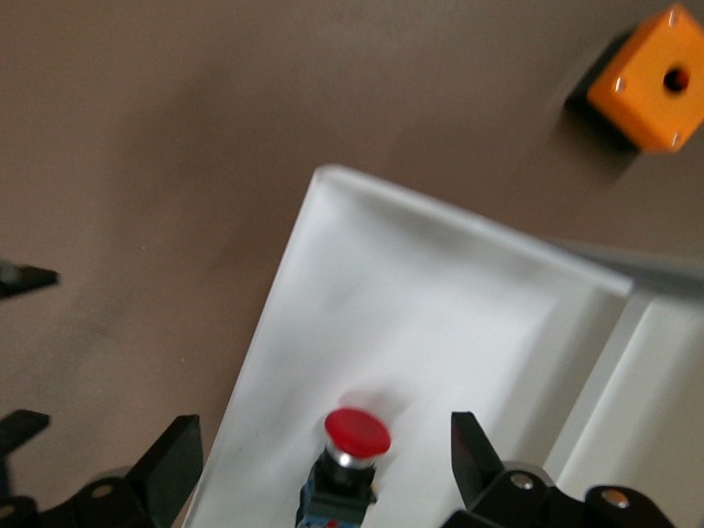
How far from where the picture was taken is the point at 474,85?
0.37 m

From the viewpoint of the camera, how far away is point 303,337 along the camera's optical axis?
291mm

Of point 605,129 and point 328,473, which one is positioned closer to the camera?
point 328,473

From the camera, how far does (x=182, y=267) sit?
379 mm

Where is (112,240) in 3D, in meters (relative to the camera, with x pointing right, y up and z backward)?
(-0.211, 0.022, -0.369)

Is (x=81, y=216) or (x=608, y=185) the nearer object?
(x=81, y=216)

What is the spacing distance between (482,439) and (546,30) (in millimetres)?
370

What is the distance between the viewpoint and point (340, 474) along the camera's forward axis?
286 mm

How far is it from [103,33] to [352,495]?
1.316 feet

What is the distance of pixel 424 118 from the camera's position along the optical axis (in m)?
0.37

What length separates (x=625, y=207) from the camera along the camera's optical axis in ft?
1.32

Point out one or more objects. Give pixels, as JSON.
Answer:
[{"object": "drawer floor", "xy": [418, 309]}]

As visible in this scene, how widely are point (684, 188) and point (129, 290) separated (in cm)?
52.6

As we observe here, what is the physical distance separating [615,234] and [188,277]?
1.322 feet

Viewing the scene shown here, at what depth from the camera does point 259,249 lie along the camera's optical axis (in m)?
0.38

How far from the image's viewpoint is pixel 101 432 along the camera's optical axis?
1.319 feet

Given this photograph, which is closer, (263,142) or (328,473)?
(328,473)

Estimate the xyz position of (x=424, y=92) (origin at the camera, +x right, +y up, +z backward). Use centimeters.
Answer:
(6.0, 15.0, -36.8)
